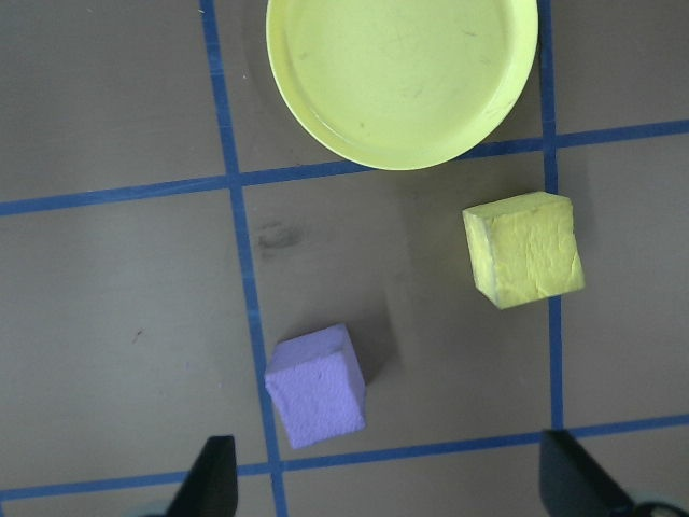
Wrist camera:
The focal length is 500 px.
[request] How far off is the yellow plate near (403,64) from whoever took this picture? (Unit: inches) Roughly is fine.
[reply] Its depth is about 14 inches.
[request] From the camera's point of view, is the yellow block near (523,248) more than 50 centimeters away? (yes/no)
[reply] no
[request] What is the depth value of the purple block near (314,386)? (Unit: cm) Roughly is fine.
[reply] It's about 34 centimeters away.
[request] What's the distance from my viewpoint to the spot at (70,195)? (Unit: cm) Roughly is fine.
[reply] Depth: 37 centimeters.
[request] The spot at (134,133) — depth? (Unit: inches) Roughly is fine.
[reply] The depth is 14 inches.
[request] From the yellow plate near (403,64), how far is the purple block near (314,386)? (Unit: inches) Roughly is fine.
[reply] 9 inches or so.
